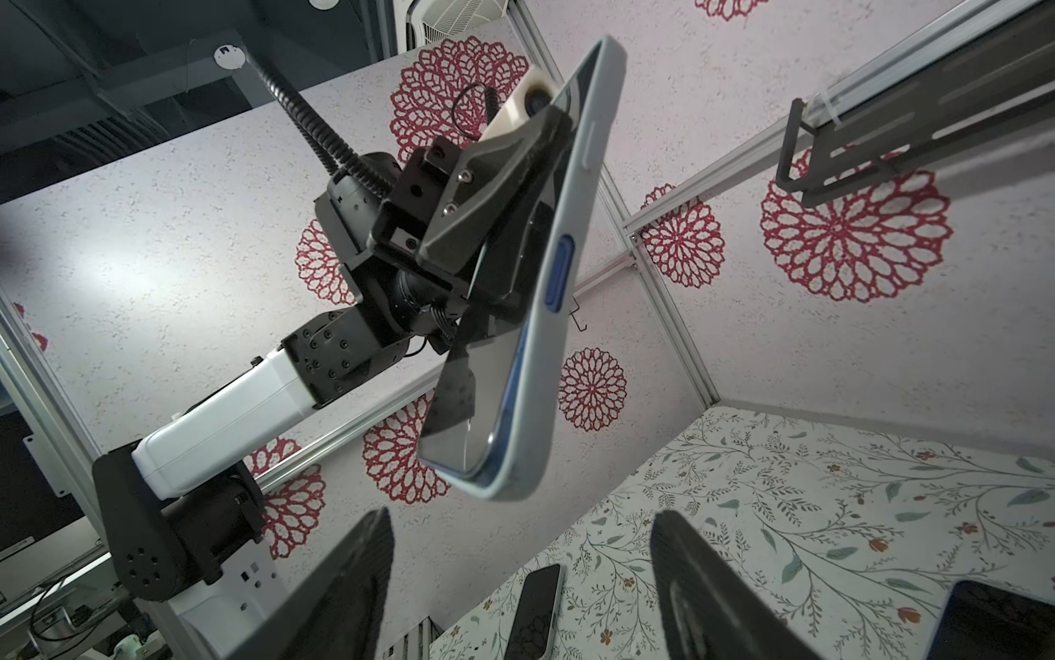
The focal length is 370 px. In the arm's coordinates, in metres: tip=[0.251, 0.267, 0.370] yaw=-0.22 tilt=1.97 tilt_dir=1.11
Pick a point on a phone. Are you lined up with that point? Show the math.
Phone: pixel (496, 471)
Going straight down, the gripper lands: below the picture
Offset right in the picture ~ 0.004 m
Offset up in the picture ~ -0.013 m (as if seen from straight overhead; perspective puts the point's pixel above the landing spot)
Picture right, in the arm's axes = (cos(yaw), sin(yaw)) = (cos(-0.22), sin(-0.22)) = (0.976, -0.218)
Picture up, in the arm's axes = (-sin(yaw), cos(yaw)) = (0.218, 0.976)
Move = offset right * picture right + offset up * picture up = 0.004 * (0.976, -0.218) + (-0.013) * (0.218, 0.976) = (0.001, -0.014) m
New position = tip + move = (0.251, 0.267) + (0.001, -0.014) = (0.252, 0.253) m
Distance to move = sqrt(0.001**2 + (-0.014)**2) = 0.014 m
Lined up (within 0.02 m)? 0.014 < 0.02, so yes
